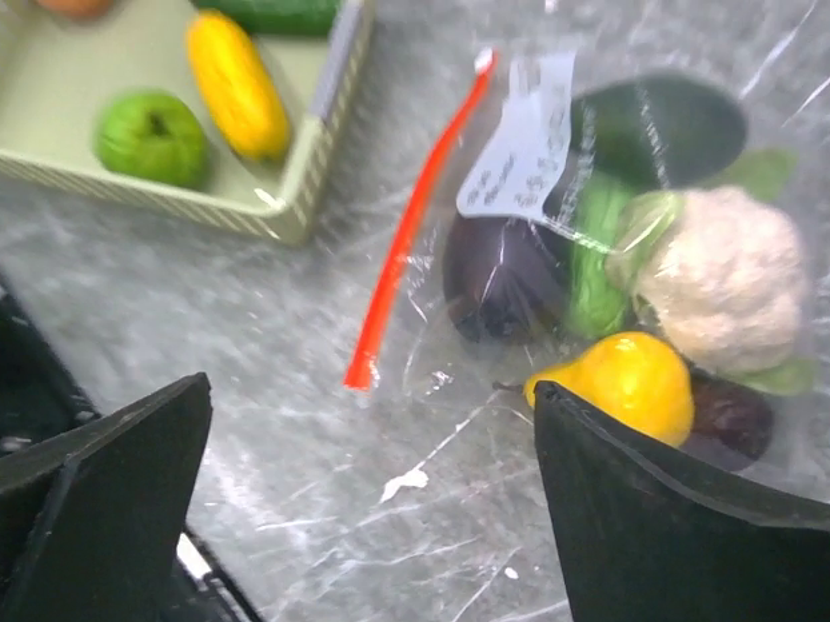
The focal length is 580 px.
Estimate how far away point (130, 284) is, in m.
0.411
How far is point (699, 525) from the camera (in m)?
0.068
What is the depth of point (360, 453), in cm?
37.4
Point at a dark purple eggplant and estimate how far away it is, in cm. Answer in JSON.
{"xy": [503, 270], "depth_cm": 30.4}
